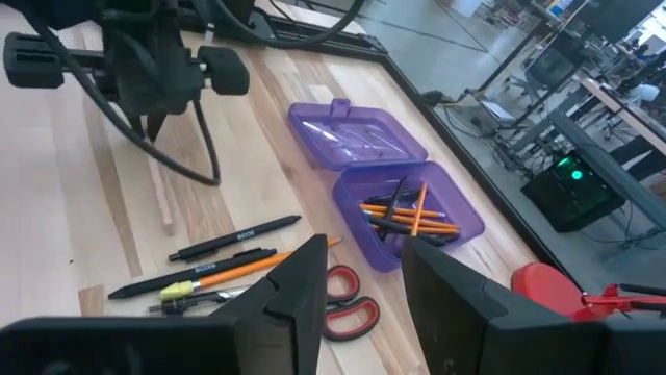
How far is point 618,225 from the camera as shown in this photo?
2.760 metres

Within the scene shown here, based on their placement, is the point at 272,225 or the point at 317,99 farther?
the point at 317,99

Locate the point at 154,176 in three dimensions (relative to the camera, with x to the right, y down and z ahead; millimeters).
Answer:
(-182, -14, 339)

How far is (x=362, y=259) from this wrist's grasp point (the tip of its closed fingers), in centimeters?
29.8

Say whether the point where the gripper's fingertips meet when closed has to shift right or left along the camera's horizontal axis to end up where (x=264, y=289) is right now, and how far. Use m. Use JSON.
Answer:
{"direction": "left", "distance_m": 0.025}

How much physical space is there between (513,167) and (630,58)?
1.186 m

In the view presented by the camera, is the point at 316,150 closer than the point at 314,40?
Yes

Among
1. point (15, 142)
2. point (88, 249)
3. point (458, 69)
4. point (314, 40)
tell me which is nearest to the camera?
point (88, 249)

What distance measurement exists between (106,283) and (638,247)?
3810 millimetres

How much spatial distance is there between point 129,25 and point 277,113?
0.262 meters

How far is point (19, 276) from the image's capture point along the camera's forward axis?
0.239 m

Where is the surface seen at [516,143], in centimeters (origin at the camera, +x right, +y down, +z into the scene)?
(165.2, -43.1, 307.1)

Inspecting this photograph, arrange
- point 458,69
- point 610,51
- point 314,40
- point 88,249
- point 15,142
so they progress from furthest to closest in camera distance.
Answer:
point 458,69
point 610,51
point 314,40
point 15,142
point 88,249

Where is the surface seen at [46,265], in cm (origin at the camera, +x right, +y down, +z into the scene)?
(-21.7, 5.6, 25.1)

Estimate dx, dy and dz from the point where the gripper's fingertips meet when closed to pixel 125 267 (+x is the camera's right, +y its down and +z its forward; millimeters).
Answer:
(-183, 44, 166)

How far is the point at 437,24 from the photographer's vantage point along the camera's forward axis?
15.720ft

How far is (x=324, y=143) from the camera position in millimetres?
502

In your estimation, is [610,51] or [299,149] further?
[610,51]

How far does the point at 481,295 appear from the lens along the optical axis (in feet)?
0.219

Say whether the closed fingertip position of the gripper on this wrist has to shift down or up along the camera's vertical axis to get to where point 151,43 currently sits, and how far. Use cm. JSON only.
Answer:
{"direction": "up", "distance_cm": 13.4}

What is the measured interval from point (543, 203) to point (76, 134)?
300.6 cm

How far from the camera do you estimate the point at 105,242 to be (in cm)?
28.0

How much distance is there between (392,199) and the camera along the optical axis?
1.528 ft

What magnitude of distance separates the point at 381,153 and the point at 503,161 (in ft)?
9.064

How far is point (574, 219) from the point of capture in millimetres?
2520

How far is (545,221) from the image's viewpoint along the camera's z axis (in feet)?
8.621

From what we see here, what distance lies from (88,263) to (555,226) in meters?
3.012
